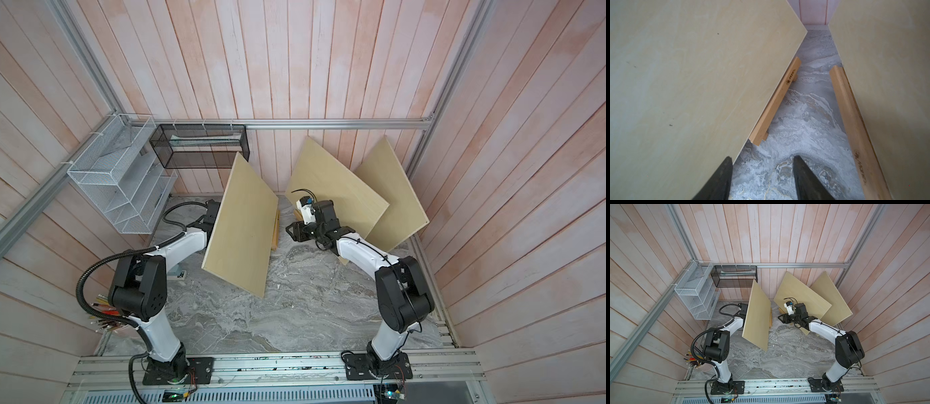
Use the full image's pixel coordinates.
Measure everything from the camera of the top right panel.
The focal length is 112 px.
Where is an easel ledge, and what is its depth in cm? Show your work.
Location: (776, 100)
Edges: (753, 143), (801, 61)
Size in the image = sqrt((801 - 753)**2 + (143 - 61)**2) = 95 px
True size ~ 18.8 cm
Depth = focal length * true size / size in the image = 112 * 18.8 / 95 = 22.2 cm
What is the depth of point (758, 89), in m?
0.216
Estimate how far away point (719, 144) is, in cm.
20.3
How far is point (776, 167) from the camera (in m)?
0.233
